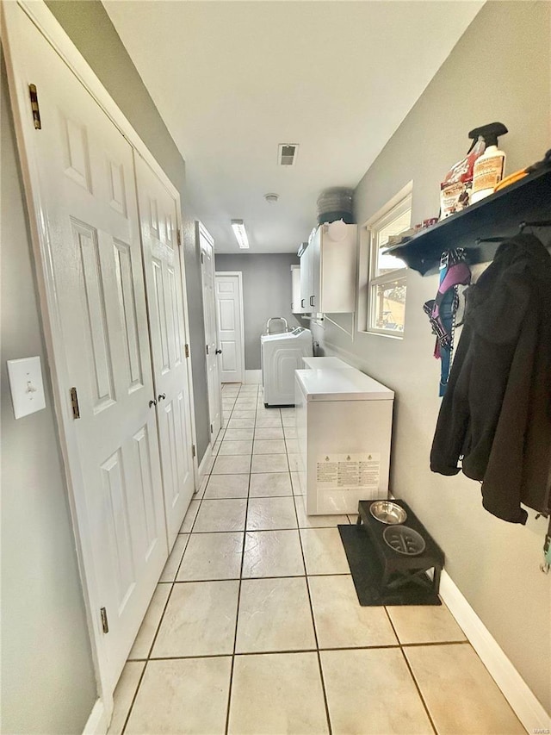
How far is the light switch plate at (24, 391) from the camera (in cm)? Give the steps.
Endpoints: (22, 358), (30, 415)
Actual span ≈ 13.7 cm
Apparent span = √((30 - 22)² + (415 - 358)²) = 58 px
Focal length ≈ 280 px
Distance = focal length · actual span / apparent span = 280 · 13.7 / 58 = 66.1 cm
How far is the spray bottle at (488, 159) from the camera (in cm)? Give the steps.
Endpoints: (487, 124), (487, 196)
Actual span ≈ 22.9 cm
Apparent span = 196 - 124 = 72 px
Distance = focal length · actual span / apparent span = 280 · 22.9 / 72 = 89.1 cm
